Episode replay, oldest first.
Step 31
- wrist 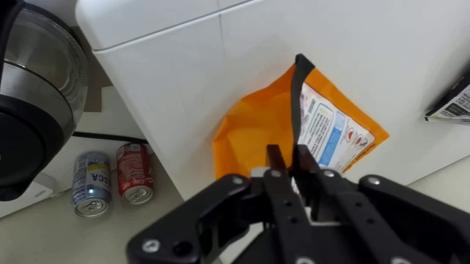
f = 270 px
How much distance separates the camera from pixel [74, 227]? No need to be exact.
0.55 m
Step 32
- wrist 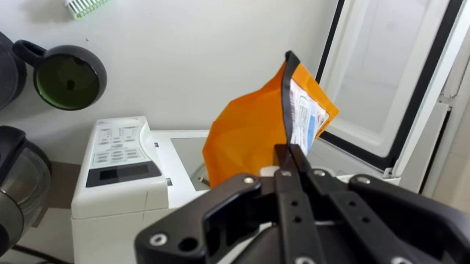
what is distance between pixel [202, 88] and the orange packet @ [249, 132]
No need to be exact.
0.46 m
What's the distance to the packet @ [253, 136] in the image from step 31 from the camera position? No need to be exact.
0.18 m
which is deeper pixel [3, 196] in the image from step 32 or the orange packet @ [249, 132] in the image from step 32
pixel [3, 196] in the image from step 32
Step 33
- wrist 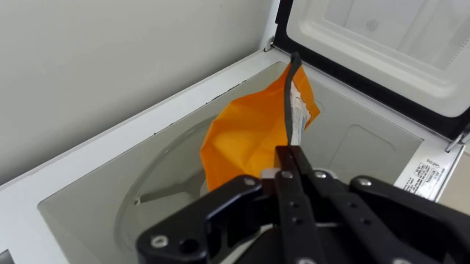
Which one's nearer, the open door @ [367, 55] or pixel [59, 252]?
pixel [59, 252]
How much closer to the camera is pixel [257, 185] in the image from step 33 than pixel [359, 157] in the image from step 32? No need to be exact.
0.44 m
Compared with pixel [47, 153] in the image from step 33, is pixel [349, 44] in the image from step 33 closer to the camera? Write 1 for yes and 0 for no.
0
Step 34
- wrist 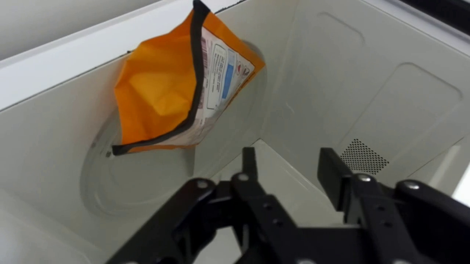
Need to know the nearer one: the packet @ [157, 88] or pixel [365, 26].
the packet @ [157, 88]
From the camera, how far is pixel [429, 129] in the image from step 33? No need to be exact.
0.33 m
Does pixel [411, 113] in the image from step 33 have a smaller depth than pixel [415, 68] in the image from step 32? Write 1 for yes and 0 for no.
1
